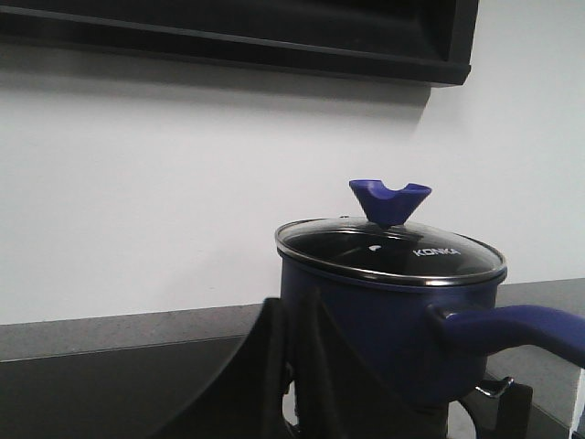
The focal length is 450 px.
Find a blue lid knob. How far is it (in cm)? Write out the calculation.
Location: (387, 208)
Endpoints: (386, 226), (390, 189)
Apparent size = √((390 - 386)² + (226 - 189)²) = 37 px
Actual size ≈ 2.8 cm
Distance = focal length × actual size / apparent size = 450 × 2.8 / 37 = 34.1 cm
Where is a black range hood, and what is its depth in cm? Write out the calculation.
Location: (378, 40)
Endpoints: (40, 42), (472, 42)
Apparent size = 472 - 40 = 432 px
Actual size ≈ 48.4 cm
Distance = focal length × actual size / apparent size = 450 × 48.4 / 432 = 50.4 cm
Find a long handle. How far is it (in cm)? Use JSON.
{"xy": [480, 333], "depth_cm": 23.5}
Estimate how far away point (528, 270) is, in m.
0.762
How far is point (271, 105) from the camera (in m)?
0.566
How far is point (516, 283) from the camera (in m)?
0.747
